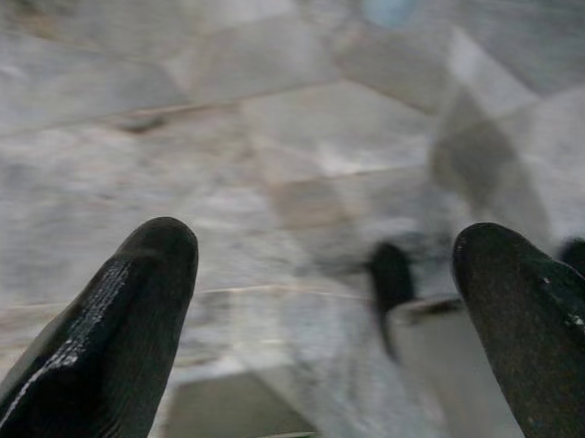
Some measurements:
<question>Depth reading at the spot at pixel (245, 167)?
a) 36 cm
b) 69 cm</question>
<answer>b</answer>
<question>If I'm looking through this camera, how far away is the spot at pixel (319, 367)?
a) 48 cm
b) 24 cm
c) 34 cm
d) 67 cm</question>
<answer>d</answer>
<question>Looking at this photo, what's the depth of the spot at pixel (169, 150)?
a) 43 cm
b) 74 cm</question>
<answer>b</answer>
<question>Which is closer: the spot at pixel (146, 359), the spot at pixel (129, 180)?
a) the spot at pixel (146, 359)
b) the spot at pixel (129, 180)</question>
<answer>a</answer>
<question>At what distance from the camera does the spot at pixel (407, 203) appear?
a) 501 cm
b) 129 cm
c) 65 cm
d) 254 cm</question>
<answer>c</answer>
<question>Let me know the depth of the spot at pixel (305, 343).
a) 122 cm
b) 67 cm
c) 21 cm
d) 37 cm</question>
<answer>b</answer>
